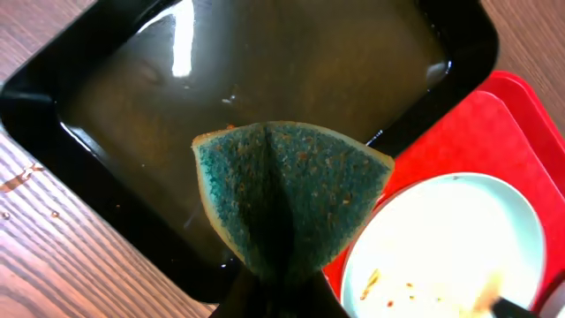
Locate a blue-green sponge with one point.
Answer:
[291, 189]

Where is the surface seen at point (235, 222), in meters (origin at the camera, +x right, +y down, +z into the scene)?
(-0.012, 0.016, 0.072)

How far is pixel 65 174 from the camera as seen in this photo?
17.0 centimetres

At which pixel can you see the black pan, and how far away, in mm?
(107, 98), 199 mm

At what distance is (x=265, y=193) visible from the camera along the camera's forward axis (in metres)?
0.077

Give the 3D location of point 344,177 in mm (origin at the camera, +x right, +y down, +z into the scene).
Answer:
(16, 4, 73)

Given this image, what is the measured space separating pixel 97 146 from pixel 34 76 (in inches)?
2.19

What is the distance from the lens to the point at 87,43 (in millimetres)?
173

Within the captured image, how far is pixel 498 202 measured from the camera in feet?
0.836

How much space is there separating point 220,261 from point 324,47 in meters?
0.185

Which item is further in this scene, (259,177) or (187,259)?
(187,259)

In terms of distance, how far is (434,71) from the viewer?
227 mm

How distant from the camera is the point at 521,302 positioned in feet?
0.859

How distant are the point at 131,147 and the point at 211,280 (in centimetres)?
11.4

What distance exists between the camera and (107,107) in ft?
0.655

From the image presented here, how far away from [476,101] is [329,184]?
0.231 meters

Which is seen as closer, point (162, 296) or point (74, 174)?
point (74, 174)

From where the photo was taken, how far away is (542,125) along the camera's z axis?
0.239m

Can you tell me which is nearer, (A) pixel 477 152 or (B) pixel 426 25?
(B) pixel 426 25
